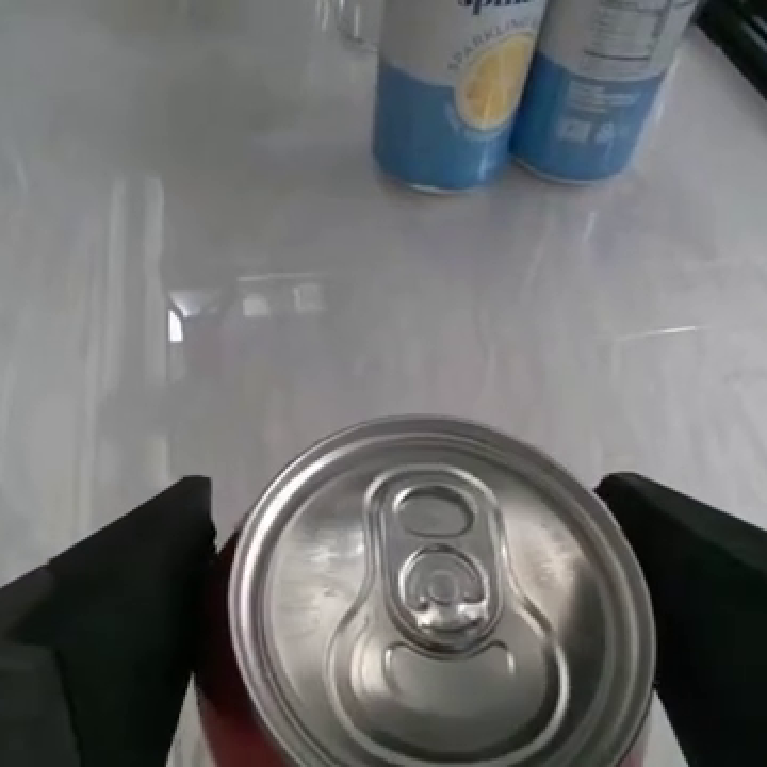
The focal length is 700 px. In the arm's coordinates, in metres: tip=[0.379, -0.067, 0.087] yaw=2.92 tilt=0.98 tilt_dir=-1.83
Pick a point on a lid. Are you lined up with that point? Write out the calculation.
Lid: pixel (437, 597)
Spot straight below the gripper: (414, 508)
Offset right in the image ≈ 0.000 m
Offset up in the image ≈ -0.019 m
Image right, in the arm's axes = (cos(yaw), sin(yaw)) = (cos(2.92), sin(2.92)) = (-0.976, 0.220)
Image up, in the arm's axes = (-sin(yaw), cos(yaw)) = (-0.220, -0.976)
Move = offset right × image right + offset up × image up = 0.000 × (-0.976, 0.220) + (-0.019) × (-0.220, -0.976) = (0.004, 0.019) m
New position = tip + move = (0.379, -0.067) + (0.004, 0.019) = (0.383, -0.048) m
Distance to move = √(0.004² + 0.019²) = 0.019 m
Lined up (within 0.02 m)? 0.019 < 0.02, so yes
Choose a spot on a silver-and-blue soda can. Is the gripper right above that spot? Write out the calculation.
Silver-and-blue soda can: pixel (457, 43)
Spot straight below the gripper: (414, 508)
Offset right in the image ≈ 0.031 m
Offset up in the image ≈ 0.206 m
Image right, in the arm's axes = (cos(yaw), sin(yaw)) = (cos(2.92), sin(2.92)) = (-0.976, 0.220)
Image up, in the arm's axes = (-sin(yaw), cos(yaw)) = (-0.220, -0.976)
Move = offset right × image right + offset up × image up = 0.031 × (-0.976, 0.220) + 0.206 × (-0.220, -0.976) = (-0.076, -0.194) m
New position = tip + move = (0.379, -0.067) + (-0.076, -0.194) = (0.303, -0.261) m
Distance to move = √((-0.076)² + (-0.194)²) = 0.208 m
Lined up (within 0.02 m)? 0.208 ≥ 0.02, so no
